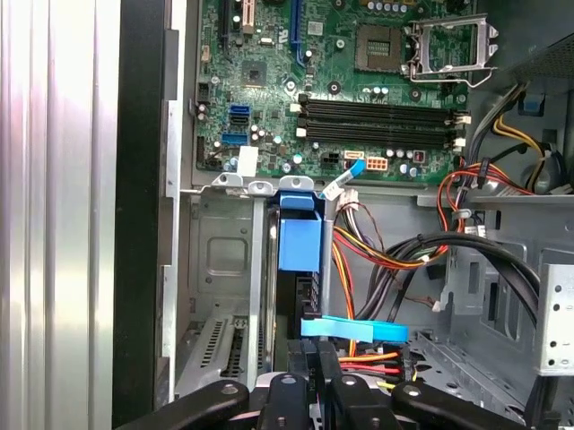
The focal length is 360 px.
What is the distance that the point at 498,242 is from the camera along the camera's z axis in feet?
0.899

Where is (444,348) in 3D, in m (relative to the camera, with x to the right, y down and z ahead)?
(0.147, 0.120, 0.328)

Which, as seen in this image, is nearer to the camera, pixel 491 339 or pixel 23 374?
pixel 491 339

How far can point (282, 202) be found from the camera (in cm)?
17.4

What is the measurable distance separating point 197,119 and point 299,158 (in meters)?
0.095

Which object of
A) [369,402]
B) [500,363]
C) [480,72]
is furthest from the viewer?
[480,72]

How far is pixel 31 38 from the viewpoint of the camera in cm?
31.3

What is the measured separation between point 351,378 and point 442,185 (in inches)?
9.65

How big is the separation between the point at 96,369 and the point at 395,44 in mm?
409

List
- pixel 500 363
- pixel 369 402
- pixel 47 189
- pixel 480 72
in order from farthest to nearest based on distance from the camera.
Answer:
1. pixel 47 189
2. pixel 480 72
3. pixel 500 363
4. pixel 369 402

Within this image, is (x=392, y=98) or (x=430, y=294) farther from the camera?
(x=430, y=294)

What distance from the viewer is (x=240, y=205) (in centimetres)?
32.8

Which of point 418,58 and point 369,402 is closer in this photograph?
point 369,402

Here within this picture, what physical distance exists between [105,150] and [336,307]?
0.260 metres

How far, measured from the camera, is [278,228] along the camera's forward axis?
185 mm

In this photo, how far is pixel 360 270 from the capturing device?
339mm

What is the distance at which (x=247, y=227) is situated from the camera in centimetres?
33.0

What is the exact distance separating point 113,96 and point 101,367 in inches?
10.04

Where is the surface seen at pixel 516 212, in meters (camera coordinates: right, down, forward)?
(0.168, -0.005, 0.258)

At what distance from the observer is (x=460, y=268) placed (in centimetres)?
28.9

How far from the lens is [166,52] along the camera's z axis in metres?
0.159

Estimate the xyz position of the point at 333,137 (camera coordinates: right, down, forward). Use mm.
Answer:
(41, -73, 312)

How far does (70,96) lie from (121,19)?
20.9 centimetres
